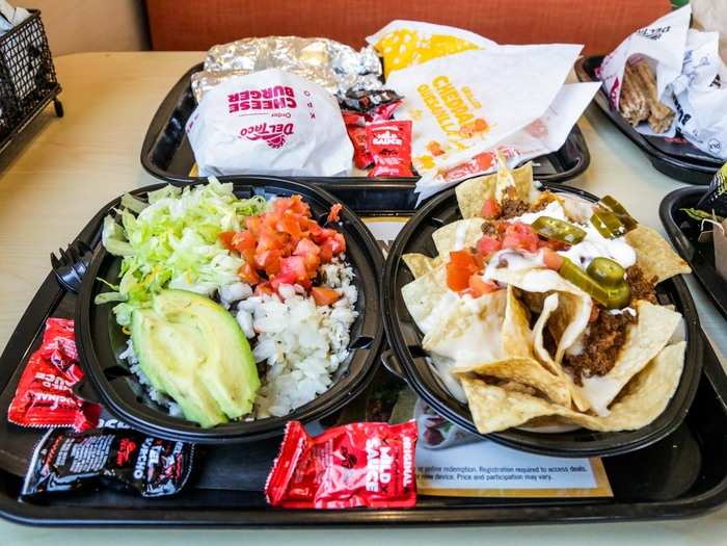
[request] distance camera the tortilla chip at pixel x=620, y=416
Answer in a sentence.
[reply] Seen from the camera, the tortilla chip at pixel x=620, y=416 lies at a depth of 44 cm.
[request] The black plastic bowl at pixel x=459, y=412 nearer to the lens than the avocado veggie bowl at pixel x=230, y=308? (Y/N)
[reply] Y
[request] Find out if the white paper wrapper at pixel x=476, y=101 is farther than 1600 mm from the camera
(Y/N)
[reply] N
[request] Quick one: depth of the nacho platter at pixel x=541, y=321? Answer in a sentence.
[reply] Relative to the camera, the nacho platter at pixel x=541, y=321 sits at a depth of 46 cm.
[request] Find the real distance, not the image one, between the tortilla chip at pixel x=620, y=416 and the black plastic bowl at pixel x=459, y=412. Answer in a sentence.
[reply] Between the tortilla chip at pixel x=620, y=416 and the black plastic bowl at pixel x=459, y=412, the distance is 9 cm.
